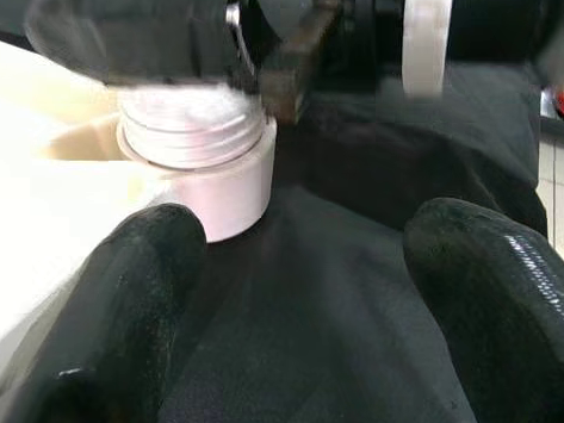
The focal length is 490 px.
Could you check if the spot at pixel (x=401, y=143) is closer to the camera than 38cm?
=> yes
Could you check if the spot at pixel (x=144, y=298) is closer to the camera than 3cm?
=> no
Could you check if the spot at pixel (x=382, y=197) is closer to the camera than 8.8cm?
=> no
Could you check if the spot at pixel (x=386, y=119) is closer to the camera than 10cm?
=> no
